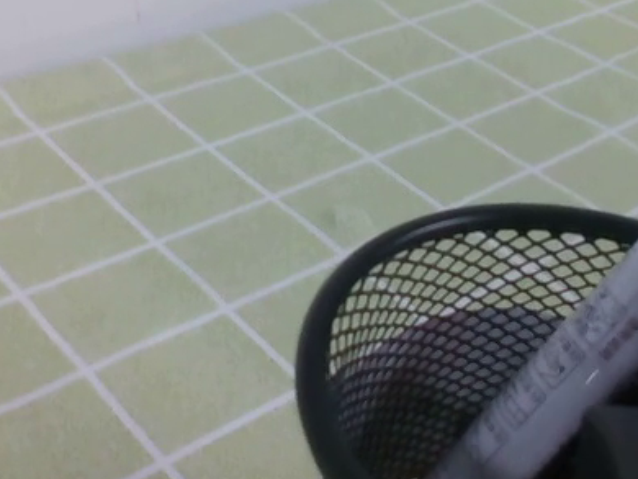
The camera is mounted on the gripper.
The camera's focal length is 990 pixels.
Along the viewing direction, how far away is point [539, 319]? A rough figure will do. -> About 20 centimeters.
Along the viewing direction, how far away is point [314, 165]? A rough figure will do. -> About 38 centimeters.
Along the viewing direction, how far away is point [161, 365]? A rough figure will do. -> About 29 centimeters.
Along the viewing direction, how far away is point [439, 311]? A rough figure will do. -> About 19 centimeters.
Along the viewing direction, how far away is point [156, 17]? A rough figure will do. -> About 44 centimeters.
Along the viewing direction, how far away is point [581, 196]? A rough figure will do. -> About 37 centimeters.
